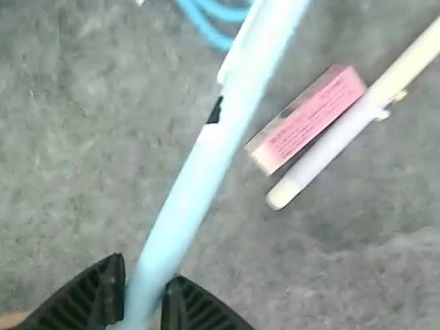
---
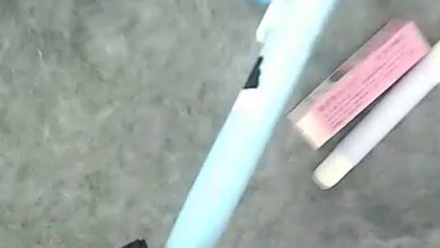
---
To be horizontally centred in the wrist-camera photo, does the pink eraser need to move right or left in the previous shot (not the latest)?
left

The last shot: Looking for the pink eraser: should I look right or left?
right

